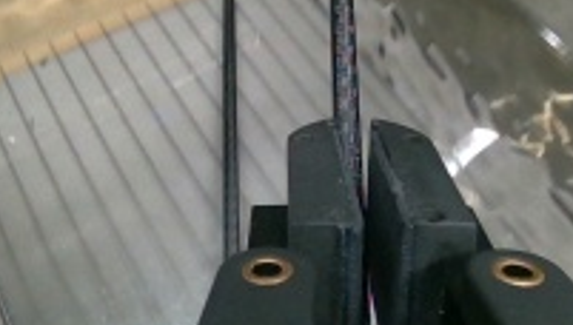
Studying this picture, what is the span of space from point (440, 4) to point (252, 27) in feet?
0.284

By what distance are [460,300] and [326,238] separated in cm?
1.8

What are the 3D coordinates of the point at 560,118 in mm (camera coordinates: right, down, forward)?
(71, -12, 159)

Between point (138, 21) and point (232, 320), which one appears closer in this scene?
point (232, 320)

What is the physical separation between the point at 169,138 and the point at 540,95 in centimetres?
12.3

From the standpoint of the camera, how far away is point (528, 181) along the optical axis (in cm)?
18.4

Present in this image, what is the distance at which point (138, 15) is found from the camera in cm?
24.6

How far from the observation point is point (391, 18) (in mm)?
207

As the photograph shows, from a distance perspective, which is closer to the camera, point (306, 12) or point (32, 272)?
point (32, 272)

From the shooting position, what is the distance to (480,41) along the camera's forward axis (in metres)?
0.172

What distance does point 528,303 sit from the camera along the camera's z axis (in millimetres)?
66

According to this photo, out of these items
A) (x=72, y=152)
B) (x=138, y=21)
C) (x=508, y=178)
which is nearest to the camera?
(x=508, y=178)

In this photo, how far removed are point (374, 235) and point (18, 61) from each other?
0.625ft

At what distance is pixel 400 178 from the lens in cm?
8.8

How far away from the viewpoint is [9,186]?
0.691 feet

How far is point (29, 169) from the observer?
21.4cm

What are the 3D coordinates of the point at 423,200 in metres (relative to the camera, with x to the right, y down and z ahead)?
(0.018, 0.005, 0.082)

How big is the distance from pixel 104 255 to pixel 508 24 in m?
0.139

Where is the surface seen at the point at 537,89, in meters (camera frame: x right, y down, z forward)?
(0.066, -0.019, 0.162)

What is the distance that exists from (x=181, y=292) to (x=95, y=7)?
121 mm

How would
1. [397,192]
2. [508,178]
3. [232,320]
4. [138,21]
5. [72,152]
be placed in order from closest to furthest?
[232,320]
[397,192]
[508,178]
[72,152]
[138,21]

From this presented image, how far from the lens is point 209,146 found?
217 millimetres

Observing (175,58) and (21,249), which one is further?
(175,58)
